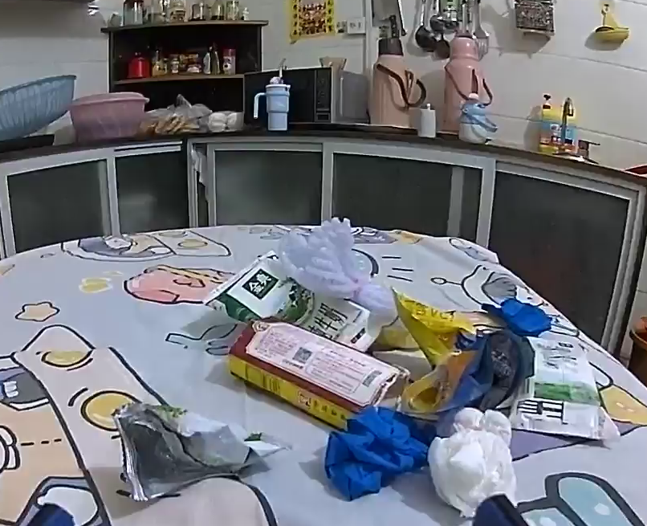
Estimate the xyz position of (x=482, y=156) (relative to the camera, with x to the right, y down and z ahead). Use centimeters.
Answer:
(49.3, -34.8, 147.1)

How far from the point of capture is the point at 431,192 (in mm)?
1598

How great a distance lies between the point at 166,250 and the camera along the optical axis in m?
0.761

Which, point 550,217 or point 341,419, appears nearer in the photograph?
point 341,419

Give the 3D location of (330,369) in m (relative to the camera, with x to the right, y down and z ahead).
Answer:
(0.005, 0.070, 0.323)

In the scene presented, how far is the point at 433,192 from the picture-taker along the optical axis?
1.595 metres

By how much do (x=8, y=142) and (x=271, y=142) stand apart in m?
1.017

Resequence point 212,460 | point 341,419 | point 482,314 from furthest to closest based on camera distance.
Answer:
point 482,314 → point 341,419 → point 212,460

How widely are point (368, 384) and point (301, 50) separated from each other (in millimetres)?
2344

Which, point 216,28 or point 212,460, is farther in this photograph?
point 216,28

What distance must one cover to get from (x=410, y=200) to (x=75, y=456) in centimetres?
148.3

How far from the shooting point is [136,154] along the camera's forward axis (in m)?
1.899

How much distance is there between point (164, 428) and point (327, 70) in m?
1.920

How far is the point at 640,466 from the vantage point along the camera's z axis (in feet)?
0.895

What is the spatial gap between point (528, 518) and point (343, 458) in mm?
111

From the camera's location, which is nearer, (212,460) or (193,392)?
(212,460)

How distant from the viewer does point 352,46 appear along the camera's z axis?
86.53 inches

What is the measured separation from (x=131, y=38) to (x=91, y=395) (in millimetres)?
2523

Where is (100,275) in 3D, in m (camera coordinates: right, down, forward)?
(-0.297, 0.008, 0.618)

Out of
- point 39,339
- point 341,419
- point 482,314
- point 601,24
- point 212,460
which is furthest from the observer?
point 601,24

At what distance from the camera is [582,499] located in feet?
0.789

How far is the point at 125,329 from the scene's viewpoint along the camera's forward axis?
454 mm

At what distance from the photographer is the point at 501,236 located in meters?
1.512
